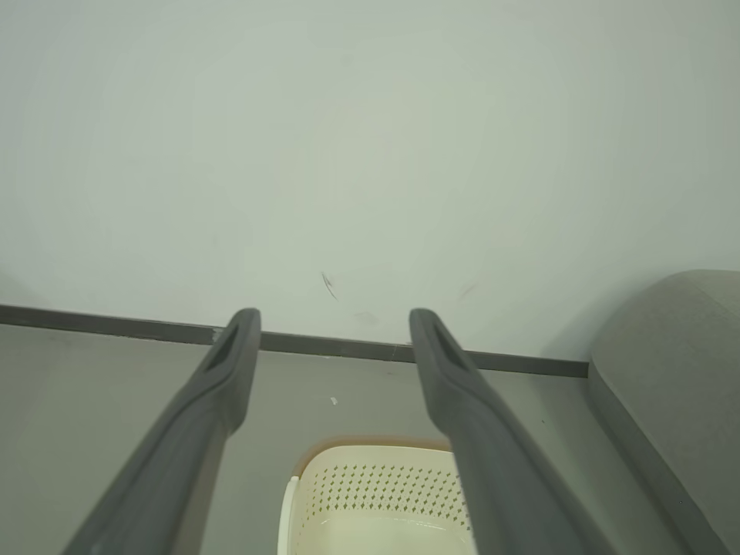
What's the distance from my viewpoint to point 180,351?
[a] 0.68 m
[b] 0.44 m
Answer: [a]
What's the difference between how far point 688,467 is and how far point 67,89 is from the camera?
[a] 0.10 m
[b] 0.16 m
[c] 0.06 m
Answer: [a]
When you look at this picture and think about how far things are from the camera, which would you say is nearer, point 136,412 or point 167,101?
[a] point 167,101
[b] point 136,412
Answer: [a]
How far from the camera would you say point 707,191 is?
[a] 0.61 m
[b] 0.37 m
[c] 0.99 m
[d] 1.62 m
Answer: [a]
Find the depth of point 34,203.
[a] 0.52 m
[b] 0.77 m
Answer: [a]
